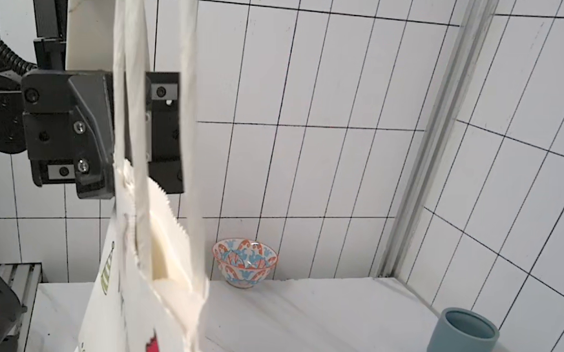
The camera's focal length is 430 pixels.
As for the spot at column 387, row 284 and the spot at column 436, row 307, the farther away is the spot at column 387, row 284.
Between the spot at column 534, row 20 and the spot at column 328, row 170, the nearer to the camera turns out to be the spot at column 534, row 20.
Of the pair the spot at column 506, row 195 and the spot at column 28, row 298, the one farther out is the spot at column 506, row 195.
The scene depth at the spot at column 455, row 222 is 31.8 inches.
